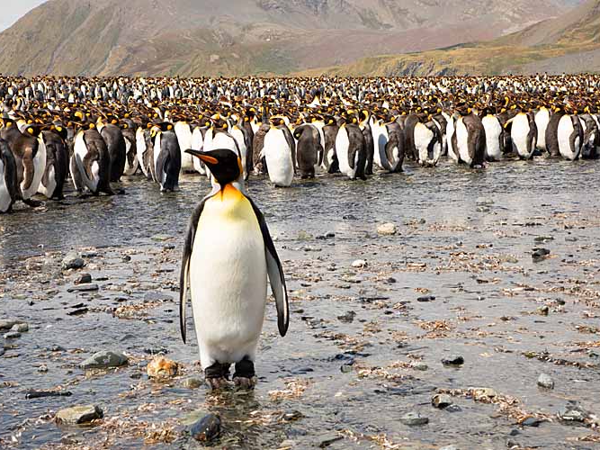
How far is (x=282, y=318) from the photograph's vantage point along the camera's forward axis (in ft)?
15.8

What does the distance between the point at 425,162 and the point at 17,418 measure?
14058mm

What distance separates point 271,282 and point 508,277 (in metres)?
3.03

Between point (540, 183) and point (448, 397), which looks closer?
point (448, 397)

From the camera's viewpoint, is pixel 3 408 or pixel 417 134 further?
pixel 417 134

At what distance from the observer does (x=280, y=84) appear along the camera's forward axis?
167ft

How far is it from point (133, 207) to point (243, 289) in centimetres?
811

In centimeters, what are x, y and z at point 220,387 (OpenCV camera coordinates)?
(-45, 93, 465)

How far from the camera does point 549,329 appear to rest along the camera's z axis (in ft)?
18.3

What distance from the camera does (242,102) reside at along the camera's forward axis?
3036 centimetres

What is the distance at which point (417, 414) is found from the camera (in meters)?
4.16

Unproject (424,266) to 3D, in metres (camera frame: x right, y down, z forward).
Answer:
(1.20, 0.40, 7.81)

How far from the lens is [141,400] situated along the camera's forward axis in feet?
14.7

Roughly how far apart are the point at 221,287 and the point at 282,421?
0.87m

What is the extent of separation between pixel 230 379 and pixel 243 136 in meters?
11.0

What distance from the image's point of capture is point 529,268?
7566mm

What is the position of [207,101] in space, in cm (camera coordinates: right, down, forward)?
(-387, -517, 3394)

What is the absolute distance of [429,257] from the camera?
8223 mm

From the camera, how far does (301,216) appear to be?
11.3 metres

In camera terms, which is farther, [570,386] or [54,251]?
[54,251]

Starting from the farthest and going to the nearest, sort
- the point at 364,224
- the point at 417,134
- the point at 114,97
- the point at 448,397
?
the point at 114,97 → the point at 417,134 → the point at 364,224 → the point at 448,397

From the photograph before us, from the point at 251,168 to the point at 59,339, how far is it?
1101 centimetres

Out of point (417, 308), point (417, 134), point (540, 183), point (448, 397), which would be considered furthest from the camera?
point (417, 134)
